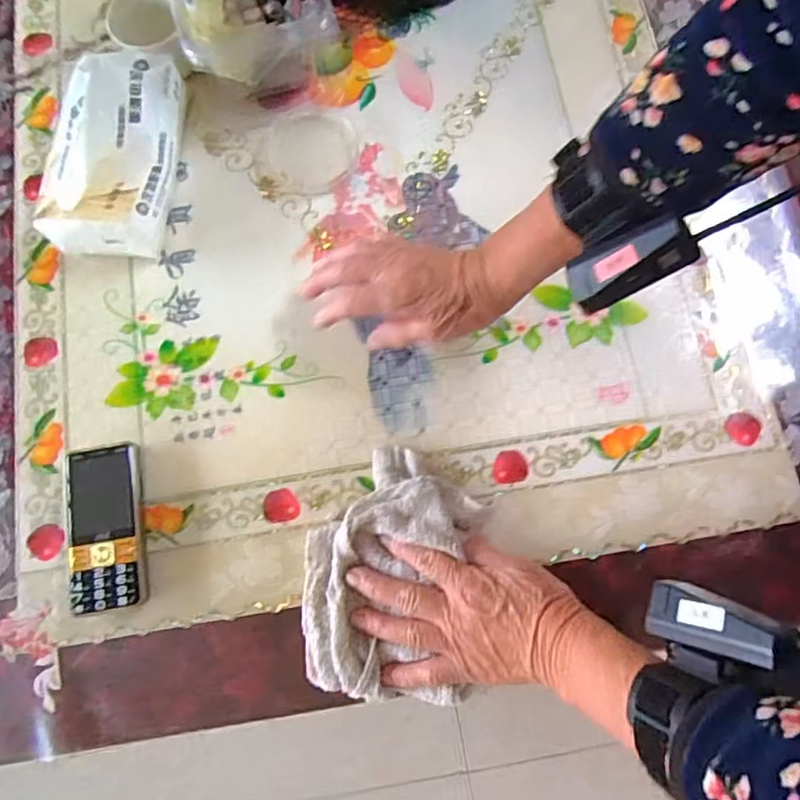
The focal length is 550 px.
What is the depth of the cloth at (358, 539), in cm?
41.4
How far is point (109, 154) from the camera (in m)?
0.458
